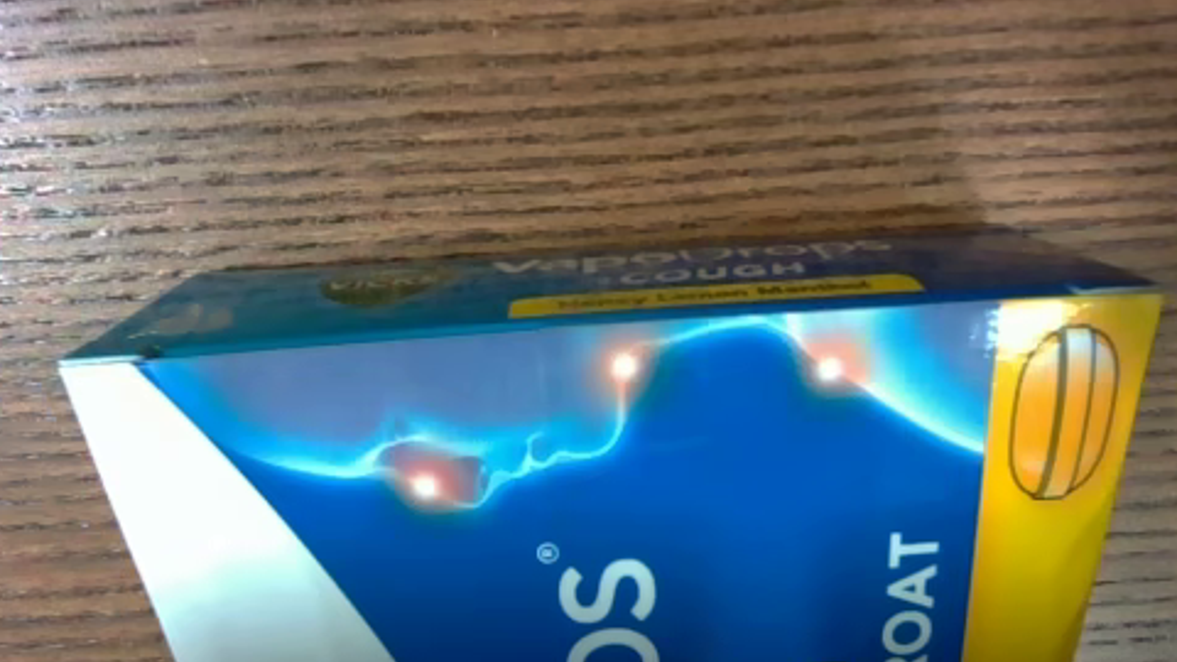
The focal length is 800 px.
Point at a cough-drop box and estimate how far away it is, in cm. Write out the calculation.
Position in the image: (631, 555)
Edge pixels: (136, 555), (1099, 555)
Size in the image = 1099 − 136 = 963 px
Physical size ≈ 7.8 cm
Distance = focal length × physical size / size in the image = 800 × 7.8 / 963 = 6.5 cm
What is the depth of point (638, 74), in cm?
7.7
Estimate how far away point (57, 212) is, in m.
0.079
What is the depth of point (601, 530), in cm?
6.2
